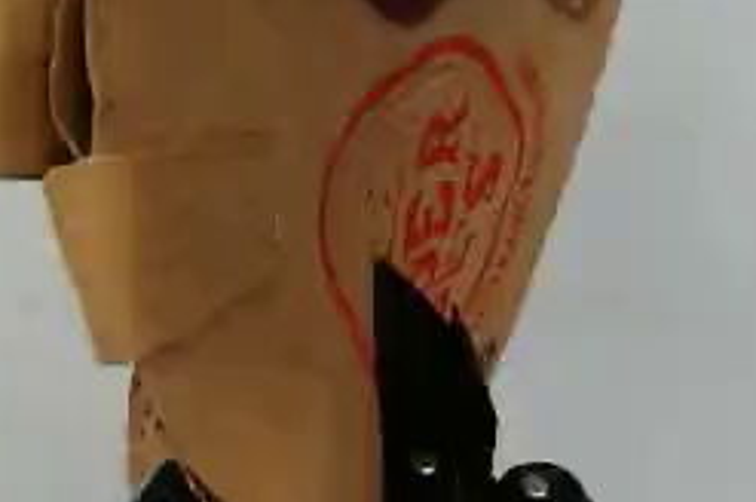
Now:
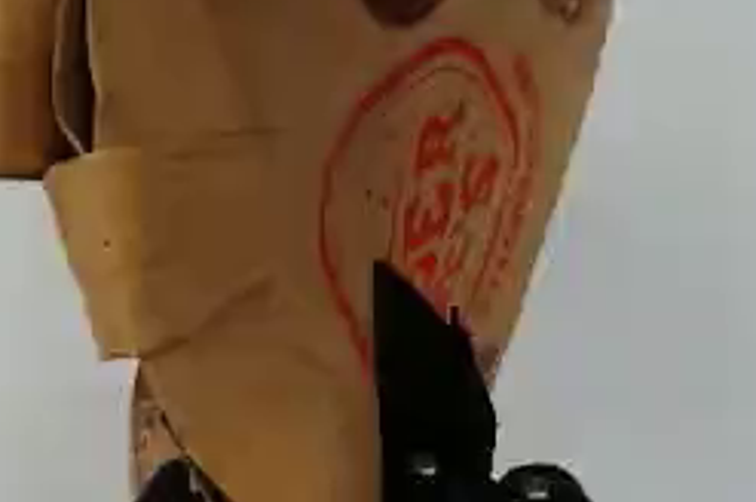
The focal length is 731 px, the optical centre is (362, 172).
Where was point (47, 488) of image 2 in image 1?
out of view
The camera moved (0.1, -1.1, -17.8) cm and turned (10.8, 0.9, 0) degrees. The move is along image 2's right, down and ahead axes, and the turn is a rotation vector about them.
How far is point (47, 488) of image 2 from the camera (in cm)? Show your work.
In image 1: out of view, so can't triangulate
Depth ≈ 75.8 cm
